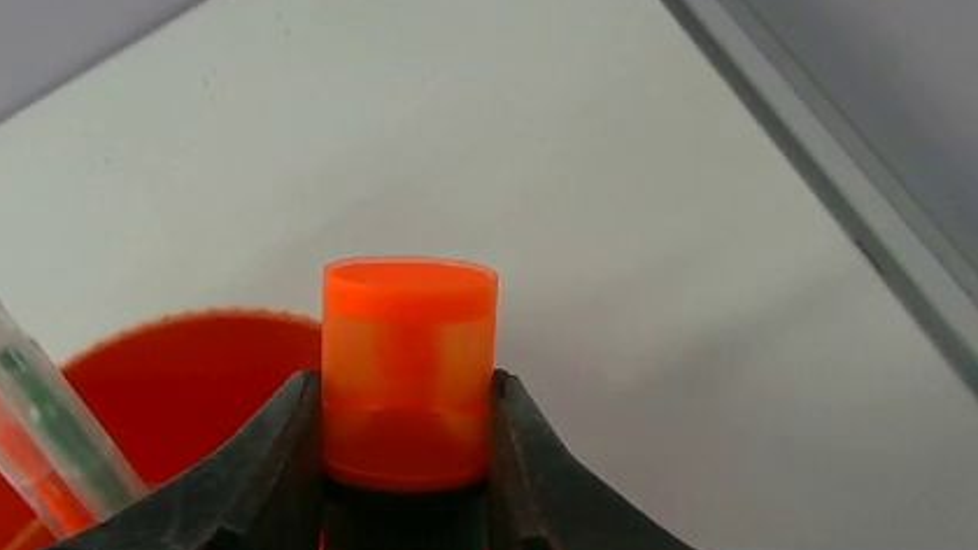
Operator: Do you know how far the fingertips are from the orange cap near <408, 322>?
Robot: approx. 26 millimetres
